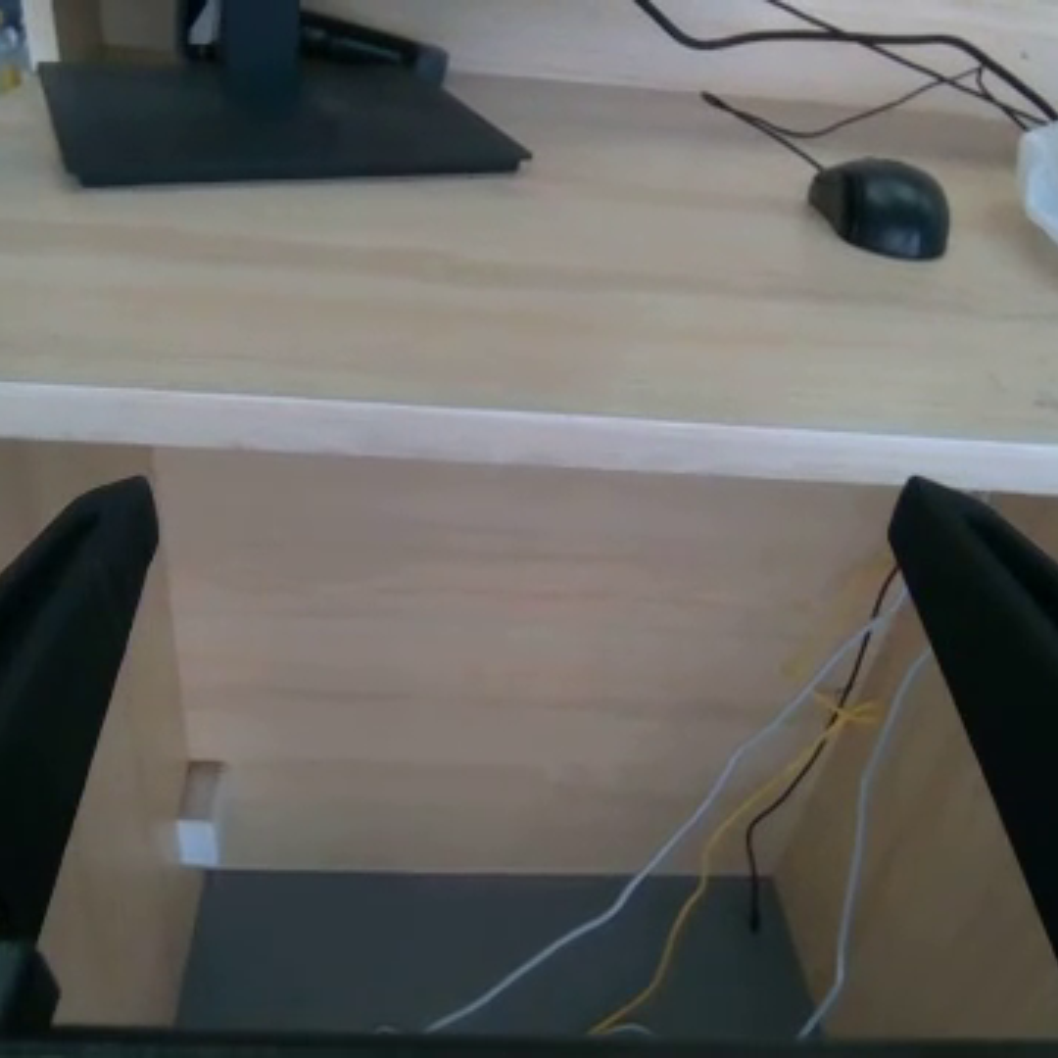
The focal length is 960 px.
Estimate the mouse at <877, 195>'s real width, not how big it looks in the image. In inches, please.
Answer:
About 2.5 in.
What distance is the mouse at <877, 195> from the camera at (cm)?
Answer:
About 42.7 cm.
